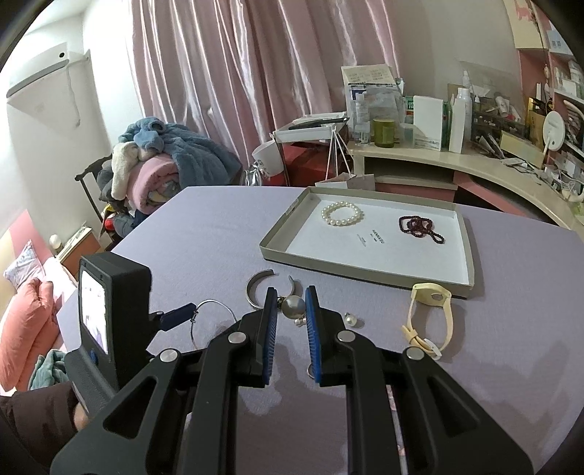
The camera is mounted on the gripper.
Verify: the spot at pixel [195, 159] has smaller depth from the camera than the spot at pixel [358, 84]. (yes/no)
=> No.
How far away from the viewer does the spot at pixel [450, 277] sit, in inches?
=> 9.5
Along the viewing direction, how far away is the spot at pixel [295, 413], in inches?
=> 6.4
From the camera, how far is the spot at pixel [471, 161], in inches?
=> 21.5
Does the spot at pixel [434, 107] appear deeper in the image than the spot at pixel [196, 268]? (yes/no)
=> Yes.
